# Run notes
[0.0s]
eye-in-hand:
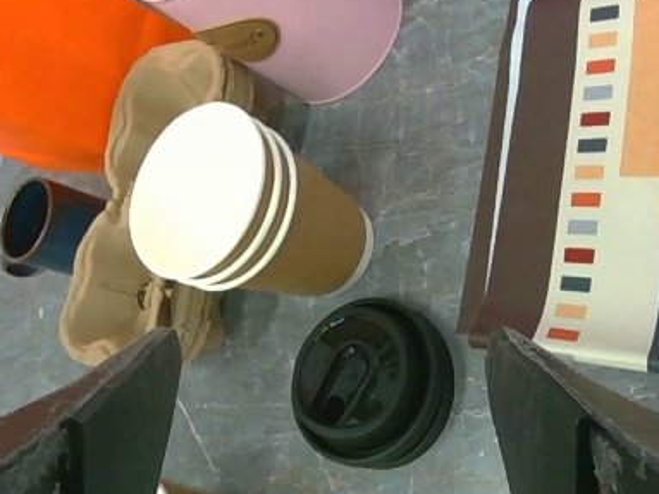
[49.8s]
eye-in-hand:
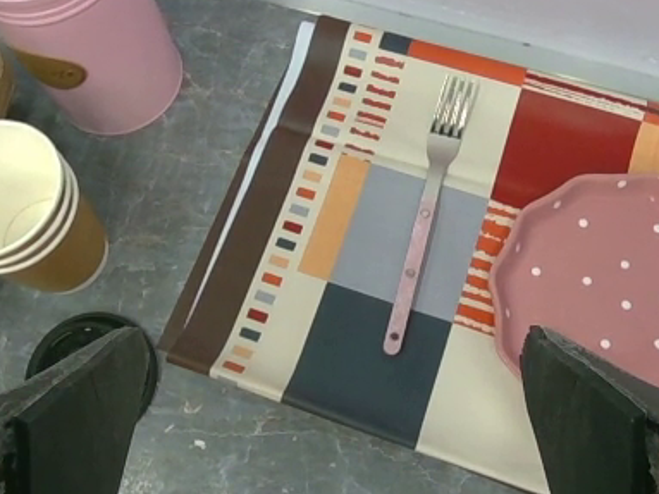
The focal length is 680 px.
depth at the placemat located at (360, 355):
45.8 centimeters
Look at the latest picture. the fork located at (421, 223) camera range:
48.3 centimeters
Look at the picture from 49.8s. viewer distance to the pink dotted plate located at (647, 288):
45.5 centimeters
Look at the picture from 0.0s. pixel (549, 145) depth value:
34.5 centimeters
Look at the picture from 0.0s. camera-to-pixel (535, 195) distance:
34.3 centimeters
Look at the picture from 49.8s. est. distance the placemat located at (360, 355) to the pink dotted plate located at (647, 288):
20.2 centimeters
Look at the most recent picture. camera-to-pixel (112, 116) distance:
51.0 centimeters
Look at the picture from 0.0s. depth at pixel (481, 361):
34.0 centimeters
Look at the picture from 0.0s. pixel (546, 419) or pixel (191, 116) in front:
pixel (546, 419)
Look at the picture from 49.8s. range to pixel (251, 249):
49.1 centimeters
